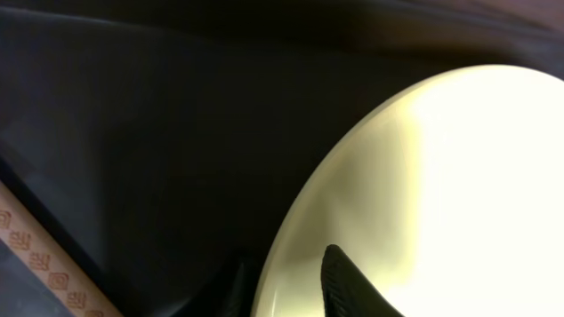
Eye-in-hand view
What is the distance between the surface at (70, 202) and the surface at (60, 157), measured point to point? Report lengths in mm.

13

Is the surface at (302, 92) nearer the camera than the surface at (60, 157), or is it the reverse?

surface at (60, 157)

What distance separates the surface at (70, 202) from the camera? Report lengths in mm.

82

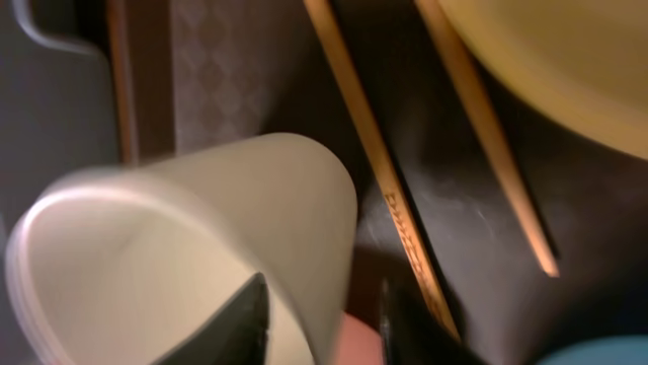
What is the distance between the surface at (504, 300) and the surface at (553, 94), measured point to point? Report lengths in mm.

78

Is the surface at (206, 66) nearer the camera than the surface at (645, 197), or is it the reverse?

surface at (645, 197)

What distance separates the surface at (567, 84) from the camera? Report lengths in mm.

97

